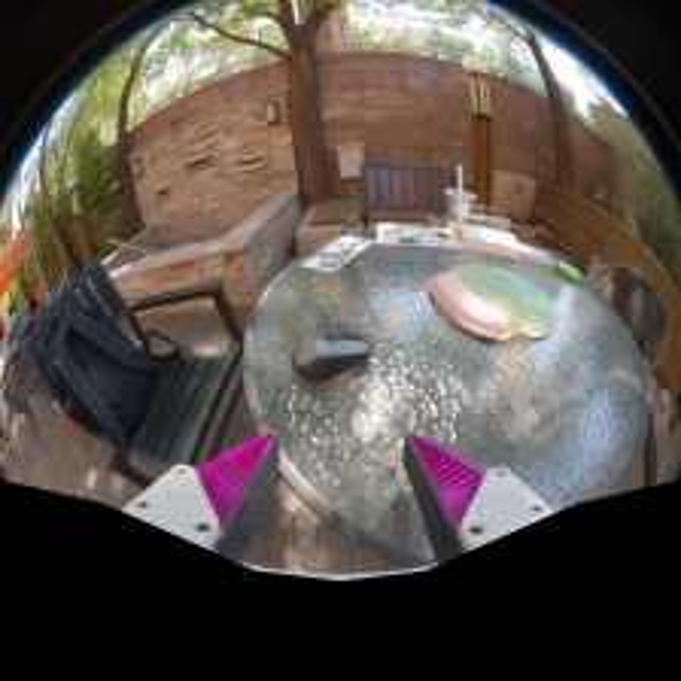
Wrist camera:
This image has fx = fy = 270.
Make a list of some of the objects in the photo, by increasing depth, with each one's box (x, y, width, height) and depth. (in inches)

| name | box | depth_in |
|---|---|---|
| black computer mouse | [292, 328, 79, 55] | 11.5 |
| colorful mouse pad | [429, 264, 127, 76] | 15.3 |
| white printed paper | [298, 237, 73, 37] | 22.4 |
| clear plastic cup | [444, 188, 33, 43] | 23.9 |
| white printed paper | [377, 222, 82, 27] | 25.4 |
| brown wooden bench | [344, 164, 112, 67] | 45.4 |

